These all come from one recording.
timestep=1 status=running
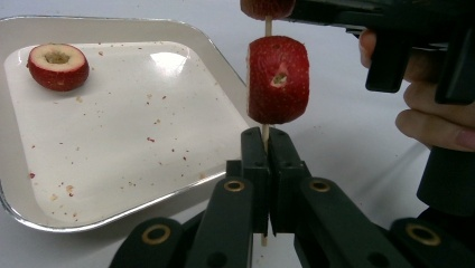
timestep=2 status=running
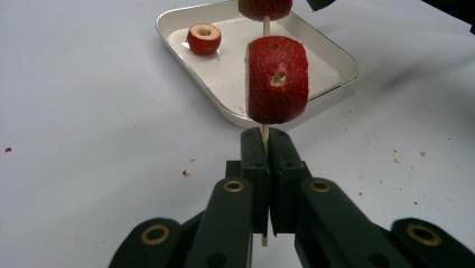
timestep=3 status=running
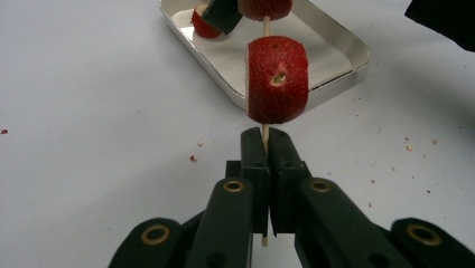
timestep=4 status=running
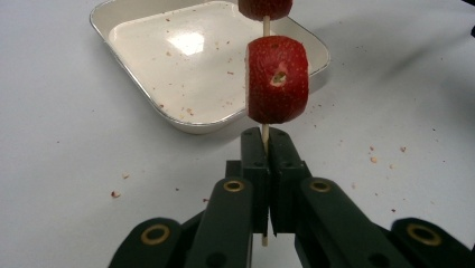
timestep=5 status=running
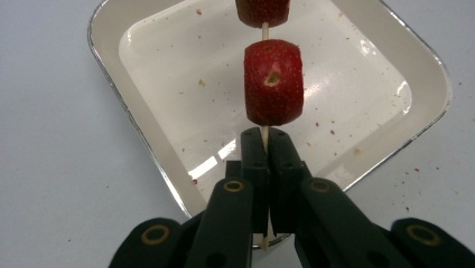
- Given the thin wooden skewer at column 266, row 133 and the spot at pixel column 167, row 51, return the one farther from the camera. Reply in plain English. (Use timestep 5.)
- I'd go with the spot at pixel column 167, row 51.
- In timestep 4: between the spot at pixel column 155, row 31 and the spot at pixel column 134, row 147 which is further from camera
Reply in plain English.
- The spot at pixel column 155, row 31 is deeper.
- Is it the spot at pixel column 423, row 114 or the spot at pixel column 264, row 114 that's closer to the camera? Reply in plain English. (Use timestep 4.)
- Should be the spot at pixel column 264, row 114.
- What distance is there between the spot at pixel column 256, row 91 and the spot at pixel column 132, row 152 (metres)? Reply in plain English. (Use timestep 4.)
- Close to 0.095 m.
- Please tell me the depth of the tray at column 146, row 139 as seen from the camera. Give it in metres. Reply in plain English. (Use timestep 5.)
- Roughly 0.106 m.
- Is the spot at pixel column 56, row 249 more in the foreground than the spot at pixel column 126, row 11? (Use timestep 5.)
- yes
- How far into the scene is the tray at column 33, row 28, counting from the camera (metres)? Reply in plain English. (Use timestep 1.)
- The depth is 0.160 m.
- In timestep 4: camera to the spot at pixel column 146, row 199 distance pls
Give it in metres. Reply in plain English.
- Estimated at 0.127 m.
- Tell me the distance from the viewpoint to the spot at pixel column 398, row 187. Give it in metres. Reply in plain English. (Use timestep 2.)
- The spot at pixel column 398, row 187 sits about 0.173 m away.
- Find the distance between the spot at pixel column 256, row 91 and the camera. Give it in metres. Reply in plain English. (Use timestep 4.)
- About 0.077 m.
